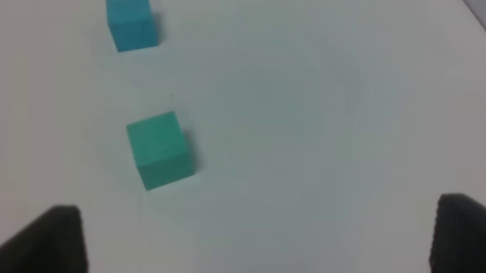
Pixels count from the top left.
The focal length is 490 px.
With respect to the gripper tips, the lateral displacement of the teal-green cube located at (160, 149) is 5 cm to the left.
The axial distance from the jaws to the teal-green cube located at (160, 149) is 21 cm.
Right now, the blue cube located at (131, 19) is 34 cm from the gripper tips.
